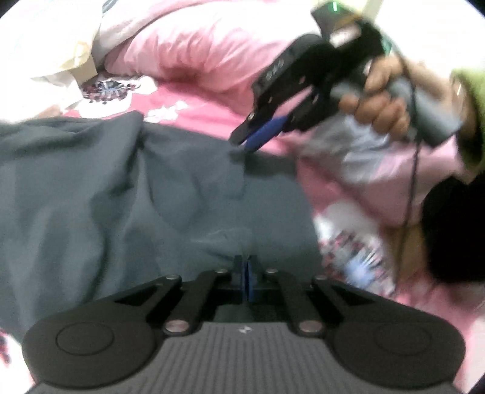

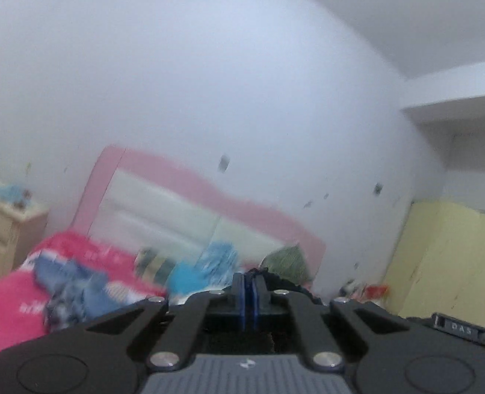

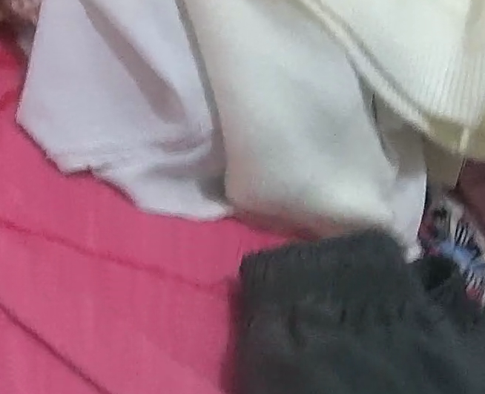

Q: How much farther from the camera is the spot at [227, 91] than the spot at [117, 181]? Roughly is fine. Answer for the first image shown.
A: 18 centimeters
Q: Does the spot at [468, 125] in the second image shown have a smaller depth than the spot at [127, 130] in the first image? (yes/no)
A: no
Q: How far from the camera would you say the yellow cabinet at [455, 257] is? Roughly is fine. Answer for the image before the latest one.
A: 143 centimeters
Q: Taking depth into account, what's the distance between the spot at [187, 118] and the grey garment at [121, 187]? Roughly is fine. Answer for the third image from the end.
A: 19 centimeters
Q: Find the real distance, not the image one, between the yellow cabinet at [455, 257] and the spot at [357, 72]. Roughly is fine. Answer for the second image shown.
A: 156 centimeters
